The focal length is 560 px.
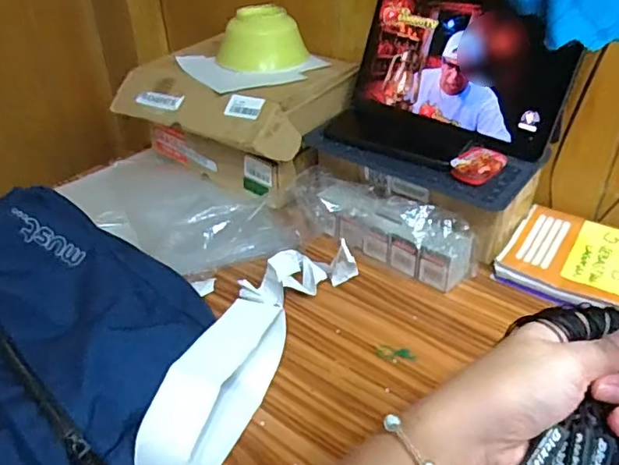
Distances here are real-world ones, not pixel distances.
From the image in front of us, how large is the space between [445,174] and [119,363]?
400 millimetres

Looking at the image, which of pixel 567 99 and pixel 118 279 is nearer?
pixel 118 279

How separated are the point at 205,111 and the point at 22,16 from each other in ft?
1.654

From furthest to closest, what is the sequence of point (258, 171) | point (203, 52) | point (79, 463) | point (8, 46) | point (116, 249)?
point (8, 46), point (203, 52), point (258, 171), point (116, 249), point (79, 463)

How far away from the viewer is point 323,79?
0.774 m

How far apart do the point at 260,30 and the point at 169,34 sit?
36.2 centimetres

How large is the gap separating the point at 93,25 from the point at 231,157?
20.00 inches

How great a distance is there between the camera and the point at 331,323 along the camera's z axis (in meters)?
0.608

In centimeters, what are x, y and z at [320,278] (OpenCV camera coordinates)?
(1.2, 5.3, 64.7)

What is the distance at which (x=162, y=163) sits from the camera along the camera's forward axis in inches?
34.49

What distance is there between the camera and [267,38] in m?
0.805

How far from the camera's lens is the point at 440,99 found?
71.5cm

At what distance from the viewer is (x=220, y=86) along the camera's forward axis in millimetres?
742

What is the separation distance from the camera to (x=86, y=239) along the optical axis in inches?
23.22

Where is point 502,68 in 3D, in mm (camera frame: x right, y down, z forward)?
(226, -193, 660)

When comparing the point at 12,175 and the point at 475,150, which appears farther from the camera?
the point at 12,175

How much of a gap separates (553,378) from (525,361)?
0.046ft

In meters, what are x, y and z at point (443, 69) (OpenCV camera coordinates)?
(0.169, -0.204, 0.705)

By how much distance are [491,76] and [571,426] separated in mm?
500

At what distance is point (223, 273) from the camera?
67.6 cm

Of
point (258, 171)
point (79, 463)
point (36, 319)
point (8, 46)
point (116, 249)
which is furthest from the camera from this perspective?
point (8, 46)

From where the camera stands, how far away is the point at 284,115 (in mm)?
686

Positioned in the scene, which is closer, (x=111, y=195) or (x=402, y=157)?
(x=402, y=157)
